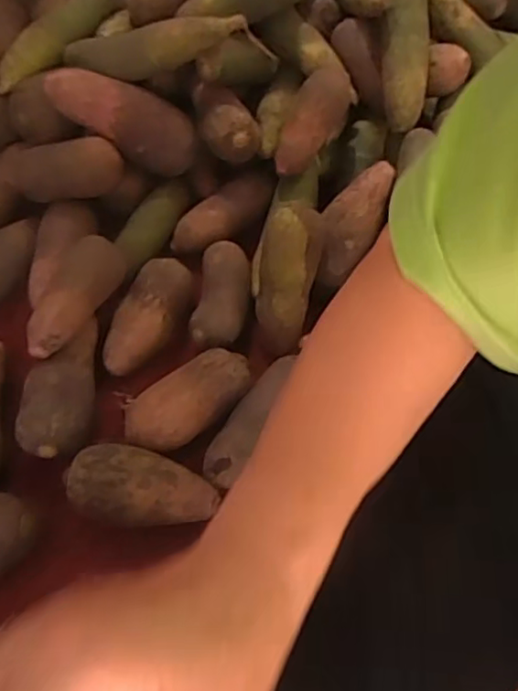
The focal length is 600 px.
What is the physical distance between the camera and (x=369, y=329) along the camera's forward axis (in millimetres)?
281

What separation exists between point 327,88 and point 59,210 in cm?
36.8

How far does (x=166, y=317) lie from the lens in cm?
71.4

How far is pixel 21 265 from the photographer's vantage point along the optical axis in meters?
0.757

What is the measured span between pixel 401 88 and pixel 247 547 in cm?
67.0

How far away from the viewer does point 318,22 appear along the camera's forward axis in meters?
0.814

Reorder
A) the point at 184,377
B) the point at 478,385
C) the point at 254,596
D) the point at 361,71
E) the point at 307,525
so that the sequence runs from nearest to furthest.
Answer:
the point at 254,596
the point at 307,525
the point at 478,385
the point at 184,377
the point at 361,71

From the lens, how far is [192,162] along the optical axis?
80.4 centimetres

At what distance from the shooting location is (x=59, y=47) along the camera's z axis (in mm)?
769

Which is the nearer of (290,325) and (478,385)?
(478,385)

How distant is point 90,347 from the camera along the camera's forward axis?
69.9 cm

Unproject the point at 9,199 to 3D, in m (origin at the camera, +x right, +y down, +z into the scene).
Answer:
(-0.317, -0.185, 0.774)

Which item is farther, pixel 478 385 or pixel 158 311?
pixel 158 311

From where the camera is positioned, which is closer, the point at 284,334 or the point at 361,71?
the point at 284,334

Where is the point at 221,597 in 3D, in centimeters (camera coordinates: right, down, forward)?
(-1.2, 8.4, 19.7)

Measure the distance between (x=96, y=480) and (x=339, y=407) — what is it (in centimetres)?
42.0

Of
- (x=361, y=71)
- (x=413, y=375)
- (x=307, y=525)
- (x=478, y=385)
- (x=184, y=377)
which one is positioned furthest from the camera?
(x=361, y=71)

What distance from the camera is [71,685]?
0.167 m

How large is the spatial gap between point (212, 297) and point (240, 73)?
0.307 meters

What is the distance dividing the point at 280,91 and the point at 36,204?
1.148ft

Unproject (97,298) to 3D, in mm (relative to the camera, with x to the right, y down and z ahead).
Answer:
(-189, -55, 707)

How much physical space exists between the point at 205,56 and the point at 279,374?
40.3cm

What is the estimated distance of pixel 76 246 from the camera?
2.333ft
